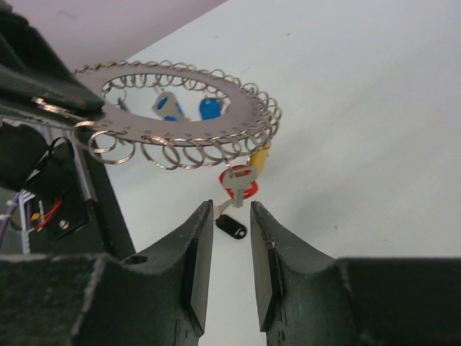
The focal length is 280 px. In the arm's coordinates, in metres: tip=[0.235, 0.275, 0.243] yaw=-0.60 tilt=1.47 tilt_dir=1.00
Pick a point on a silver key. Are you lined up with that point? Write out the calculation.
Silver key: pixel (238, 179)
Going straight down, the gripper lands at: (278, 291)
Offset right in the picture ≈ -0.005 m
Offset up in the picture ≈ 0.041 m
Picture right, in the arm's axes = (cos(yaw), sin(yaw)) = (cos(-0.60), sin(-0.60)) = (0.825, -0.565)
Picture up, in the arm's axes = (-sin(yaw), cos(yaw)) = (0.565, 0.825)
Move = offset right · picture right + offset up · picture up = -0.005 · (0.825, -0.565) + 0.041 · (0.565, 0.825) = (0.019, 0.037) m
New position = tip + move = (0.235, 0.275) + (0.019, 0.037) = (0.254, 0.312) m
Distance to move = √(0.019² + 0.037²) = 0.042 m
Lined up (within 0.02 m)? 0.042 ≥ 0.02, so no
